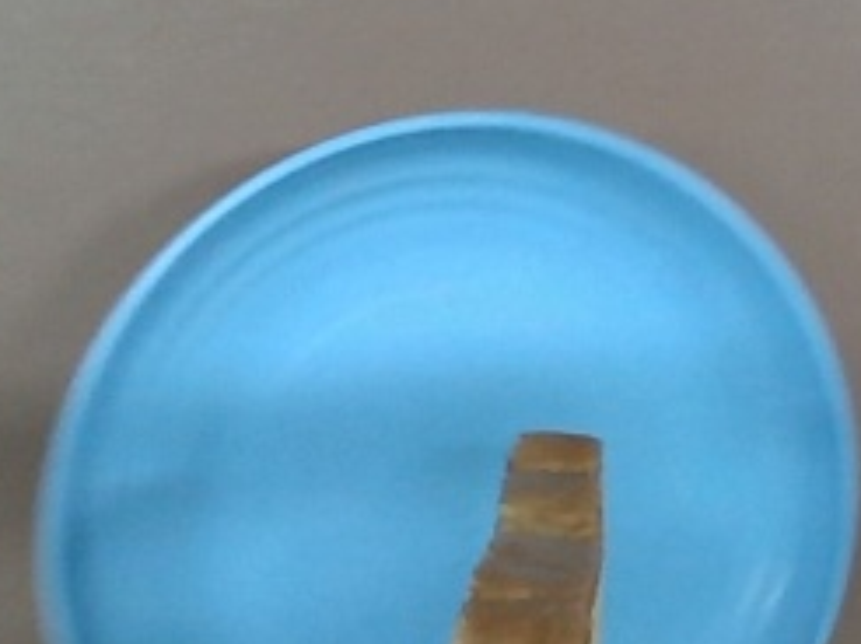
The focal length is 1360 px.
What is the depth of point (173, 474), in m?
0.31
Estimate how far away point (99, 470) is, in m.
0.30
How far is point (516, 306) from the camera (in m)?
0.33
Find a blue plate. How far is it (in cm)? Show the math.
Location: (295, 418)
Edge pixels: (40, 595), (852, 425)
Size in the image = √((852 − 40)² + (595 − 425)²) = 830 px
Real size ≈ 20.8 cm
Distance = focal length × real size ÷ size in the image = 1360 × 20.8 ÷ 830 = 34.1 cm
